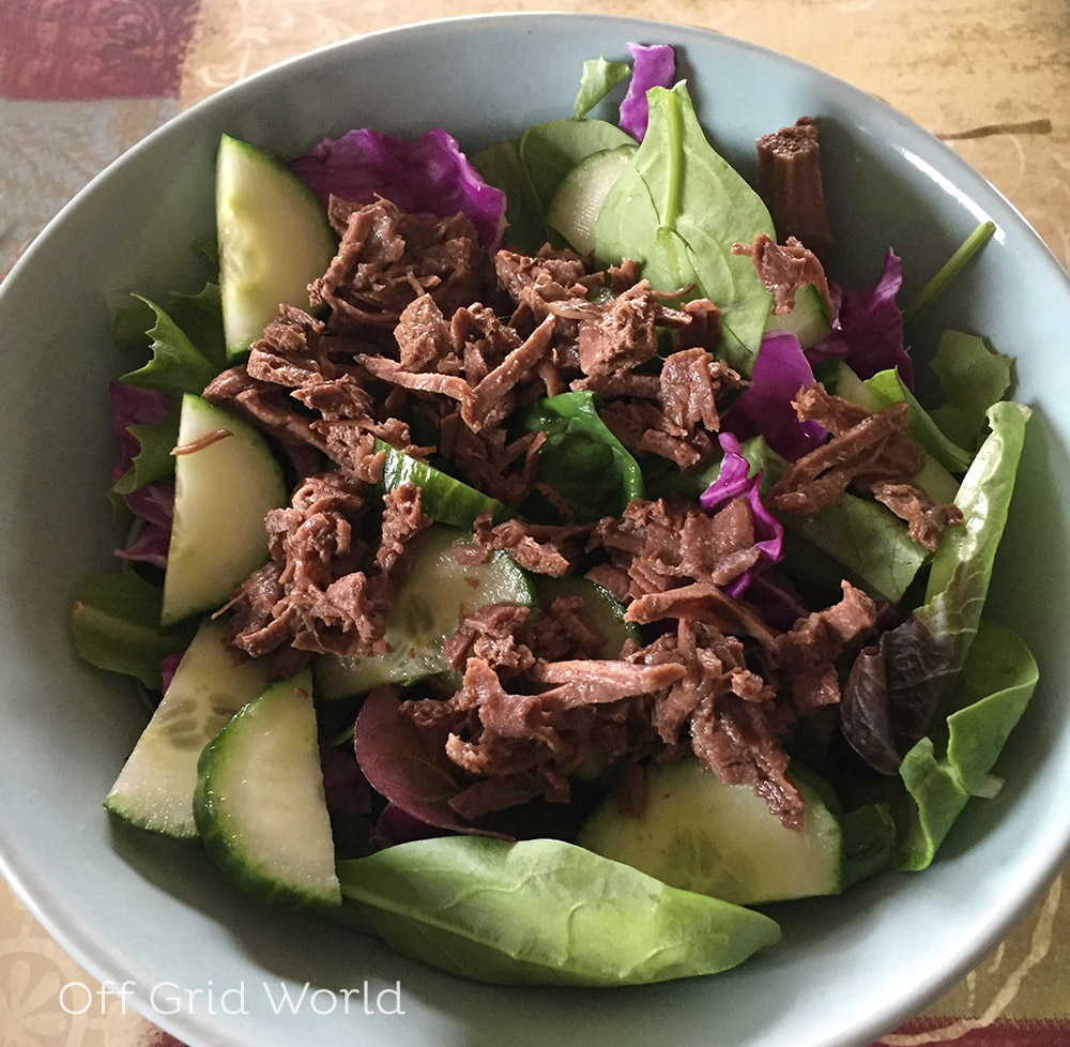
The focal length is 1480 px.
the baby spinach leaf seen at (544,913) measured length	0.07 meters
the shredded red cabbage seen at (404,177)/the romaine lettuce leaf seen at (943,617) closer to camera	the romaine lettuce leaf
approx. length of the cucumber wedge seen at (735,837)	0.05 meters
